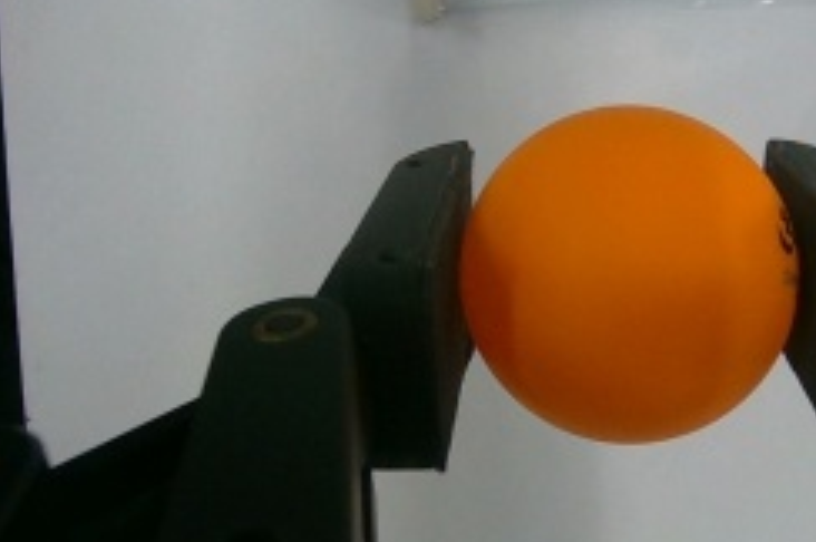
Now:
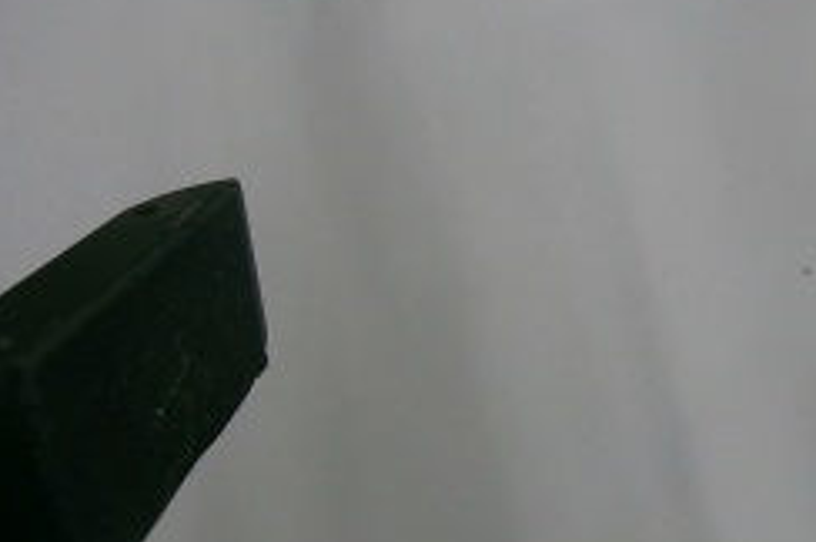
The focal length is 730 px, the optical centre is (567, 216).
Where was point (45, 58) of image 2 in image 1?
[156, 41]
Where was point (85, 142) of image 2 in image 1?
[182, 130]
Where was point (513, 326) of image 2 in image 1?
hidden
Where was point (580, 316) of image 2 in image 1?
hidden
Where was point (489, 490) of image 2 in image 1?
[488, 525]
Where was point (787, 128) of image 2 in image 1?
out of view
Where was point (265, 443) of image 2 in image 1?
hidden
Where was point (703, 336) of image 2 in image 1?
[708, 438]
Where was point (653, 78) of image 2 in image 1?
hidden
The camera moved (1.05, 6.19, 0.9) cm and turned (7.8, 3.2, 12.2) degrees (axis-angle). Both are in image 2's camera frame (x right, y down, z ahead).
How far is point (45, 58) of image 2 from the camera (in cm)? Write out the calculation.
Match in image 1: (156, 41)
Lens distortion: small
Corrected for the turn = (156, 41) rotated by (-7.8, -3.2, -12.2) degrees = (89, 234)
Disparity in y = 234 − 58 = 176 px
Pixels from centre = 234 − 216 = 18 px
Depth = (focal length × move down − pixels from centre × move ahead) ÷ disparity = (730 × 6.19 − 18 × 0.9) ÷ 176 = (4518.7 − 16.2) ÷ 176 = 4502.5 ÷ 176 = 25.6 cm
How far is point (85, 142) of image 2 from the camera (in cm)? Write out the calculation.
Match in image 1: (182, 130)
Lens distortion: small
Corrected for the turn = (182, 130) rotated by (-7.8, -3.2, -12.2) degrees = (129, 318)
Disparity in y = 318 − 142 = 176 px
Pixels from centre = 318 − 216 = 102 px
Depth = (focal length × move down − pixels from centre × move ahead) ÷ disparity = (730 × 6.19 − 102 × 0.9) ÷ 176 = (4518.7 − 91.8) ÷ 176 = 4426.9 ÷ 176 = 25.2 cm
